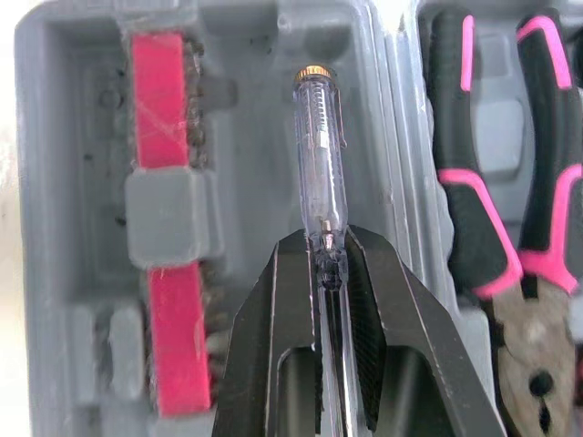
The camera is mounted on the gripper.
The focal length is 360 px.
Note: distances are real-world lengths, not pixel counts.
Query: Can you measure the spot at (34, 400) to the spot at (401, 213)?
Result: 0.130 meters
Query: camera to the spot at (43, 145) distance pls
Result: 0.113 meters
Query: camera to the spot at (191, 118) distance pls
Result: 0.117 meters
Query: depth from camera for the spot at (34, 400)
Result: 0.110 meters
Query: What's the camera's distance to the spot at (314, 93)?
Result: 0.105 meters
